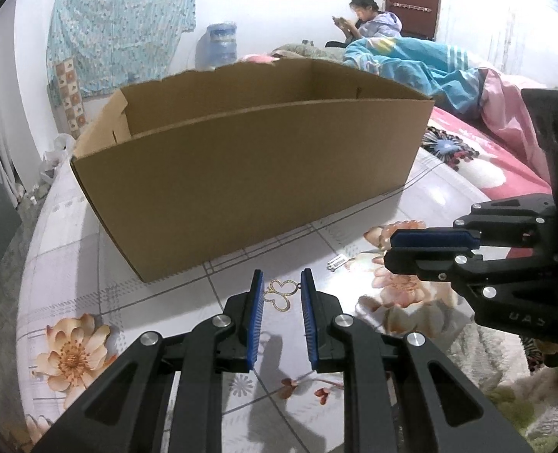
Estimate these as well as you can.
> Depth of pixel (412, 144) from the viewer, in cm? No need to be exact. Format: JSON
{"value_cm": 21}
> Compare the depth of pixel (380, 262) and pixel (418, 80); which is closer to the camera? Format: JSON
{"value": "pixel (380, 262)"}
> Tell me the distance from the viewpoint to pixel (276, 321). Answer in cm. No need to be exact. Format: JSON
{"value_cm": 15}
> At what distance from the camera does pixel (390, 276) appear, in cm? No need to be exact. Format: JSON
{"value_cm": 18}
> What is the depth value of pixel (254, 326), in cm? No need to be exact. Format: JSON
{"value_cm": 8}
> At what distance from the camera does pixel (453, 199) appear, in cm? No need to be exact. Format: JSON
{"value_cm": 24}
